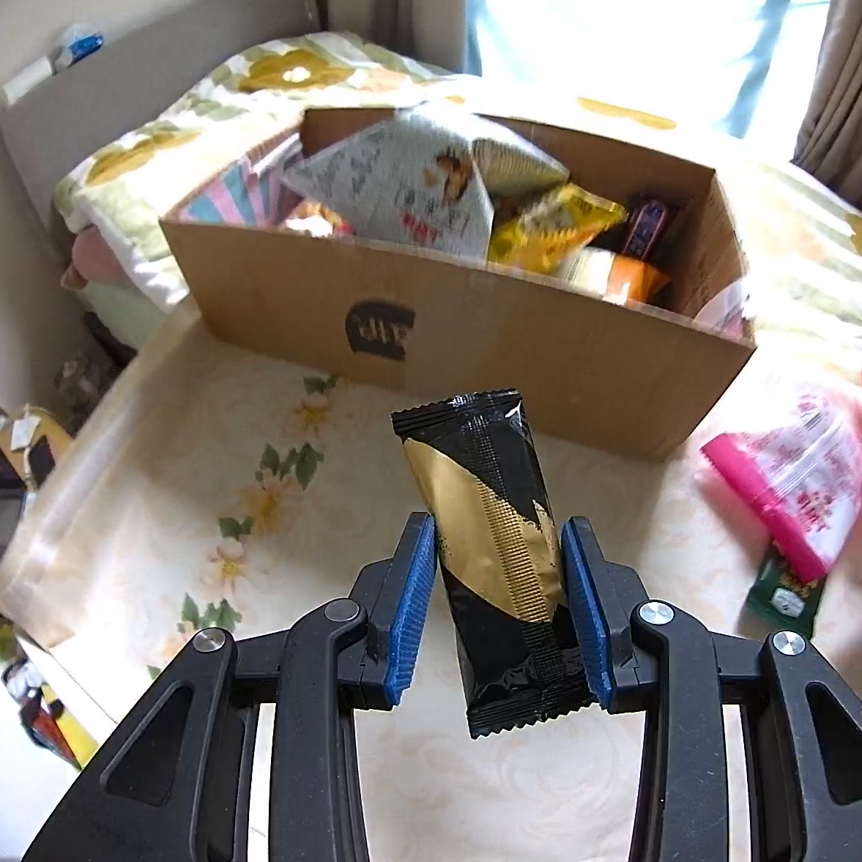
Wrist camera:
Width across the bar at (472, 464), please. Roughly is fine.

0.03 m

depth from camera for the bar at (472, 464)
[a] 0.23 m [b] 0.12 m

[b]

In this image, which is closer: the box at (501, 332) or the tabletop at (157, 435)?
[a] the box [b] the tabletop

[a]

Please determine how far apart the box at (501, 332) and the tabletop at (157, 435) are.
[a] 2.13 m [b] 1.00 m [c] 0.47 m [d] 0.22 m

[d]

